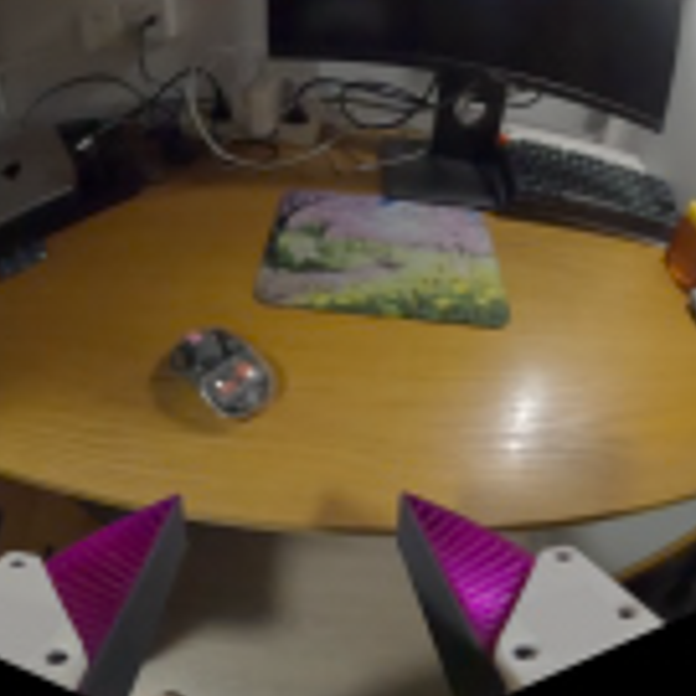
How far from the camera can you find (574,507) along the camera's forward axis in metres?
0.326

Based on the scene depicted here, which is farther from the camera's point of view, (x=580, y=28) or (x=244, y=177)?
(x=244, y=177)

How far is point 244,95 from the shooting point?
57.6 centimetres

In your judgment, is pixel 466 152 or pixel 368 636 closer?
pixel 466 152

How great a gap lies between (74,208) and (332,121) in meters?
0.446

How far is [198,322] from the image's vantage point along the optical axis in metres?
0.417

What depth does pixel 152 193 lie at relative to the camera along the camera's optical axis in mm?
557

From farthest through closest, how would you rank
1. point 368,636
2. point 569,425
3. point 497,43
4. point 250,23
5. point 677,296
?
1. point 368,636
2. point 250,23
3. point 677,296
4. point 497,43
5. point 569,425

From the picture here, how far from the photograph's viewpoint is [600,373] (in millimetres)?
419

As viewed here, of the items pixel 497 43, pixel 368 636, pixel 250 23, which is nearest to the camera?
pixel 497 43

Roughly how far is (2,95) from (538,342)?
1.060 meters

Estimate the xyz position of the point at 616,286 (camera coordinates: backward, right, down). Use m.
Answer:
(-0.514, 0.357, -0.077)

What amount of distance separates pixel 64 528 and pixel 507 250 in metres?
0.810

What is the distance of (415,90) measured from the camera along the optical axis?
69.9 centimetres

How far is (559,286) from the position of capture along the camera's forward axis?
500 millimetres

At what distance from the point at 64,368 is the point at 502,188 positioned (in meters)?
0.590

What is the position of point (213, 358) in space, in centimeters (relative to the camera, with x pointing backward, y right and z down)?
(-35.6, -10.8, 0.9)

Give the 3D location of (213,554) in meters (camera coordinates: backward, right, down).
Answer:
(-1.023, -0.326, 0.527)

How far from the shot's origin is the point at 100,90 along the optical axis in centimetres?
65.8

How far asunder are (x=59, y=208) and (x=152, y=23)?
14.39 inches

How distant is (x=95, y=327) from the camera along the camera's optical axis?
0.401 metres

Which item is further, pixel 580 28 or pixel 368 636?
pixel 368 636

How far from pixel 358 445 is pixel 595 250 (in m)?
0.454
